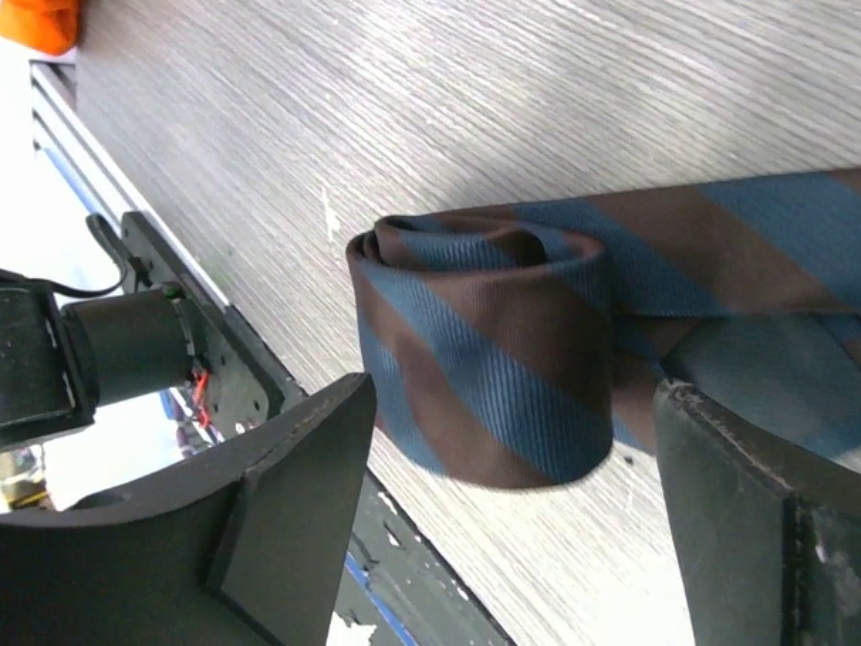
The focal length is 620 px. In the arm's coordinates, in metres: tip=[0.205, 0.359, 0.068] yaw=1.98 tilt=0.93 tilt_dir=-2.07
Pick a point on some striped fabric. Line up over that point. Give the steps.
Striped fabric: at (543, 304)
Going straight down, the gripper lands at: (508, 387)
Error right in the picture ~ 0.007 m
Error up in the picture ~ 0.021 m
Picture right, in the arm's axes = (cos(yaw), sin(yaw)) = (cos(1.98), sin(1.98)) = (-0.398, 0.917)
Picture up, in the arm's axes = (-sin(yaw), cos(yaw)) = (-0.917, -0.398)
Move = error right * picture right + error up * picture up = 0.007 * (-0.398, 0.917) + 0.021 * (-0.917, -0.398) = (-0.022, -0.002) m
New position = tip + move = (0.205, 0.359) + (-0.022, -0.002) = (0.183, 0.357) m
Distance to move = sqrt((-0.022)**2 + (-0.002)**2) = 0.022 m
Lined up before moving (within 0.02 m)? 0.022 >= 0.02, so no
